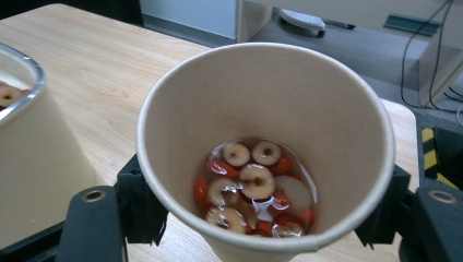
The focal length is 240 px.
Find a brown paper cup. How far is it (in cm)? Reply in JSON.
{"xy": [262, 109], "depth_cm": 12.6}
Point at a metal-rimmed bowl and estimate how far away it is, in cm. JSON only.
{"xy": [22, 158], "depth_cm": 15.3}
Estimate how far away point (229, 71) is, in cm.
10.3
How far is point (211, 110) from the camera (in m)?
0.116
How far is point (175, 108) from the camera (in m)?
0.092
